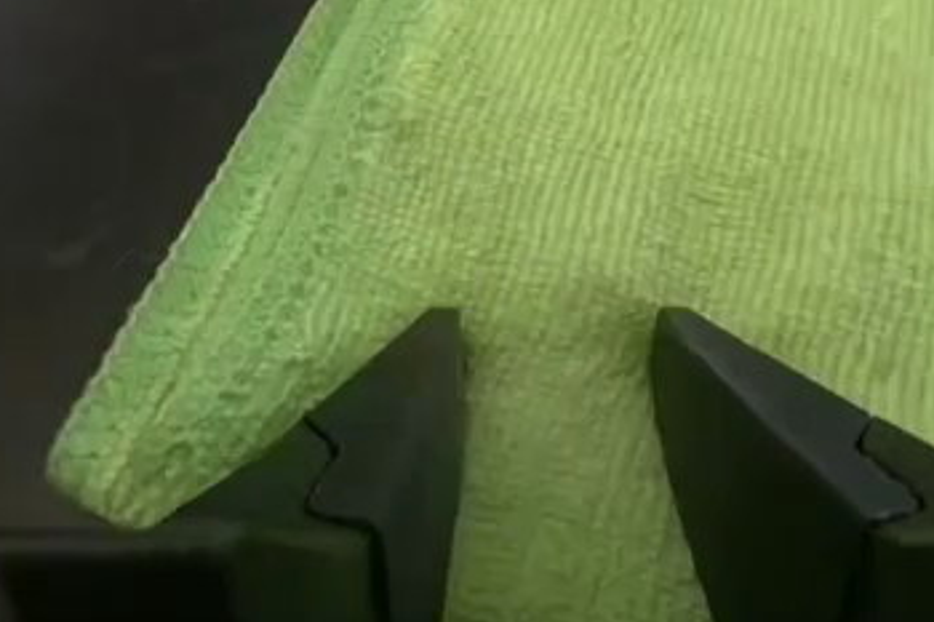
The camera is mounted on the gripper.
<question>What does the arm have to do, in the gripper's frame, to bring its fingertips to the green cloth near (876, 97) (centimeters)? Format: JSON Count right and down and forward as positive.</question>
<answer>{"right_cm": 5.0, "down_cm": -2.5, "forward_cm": 3.4}</answer>
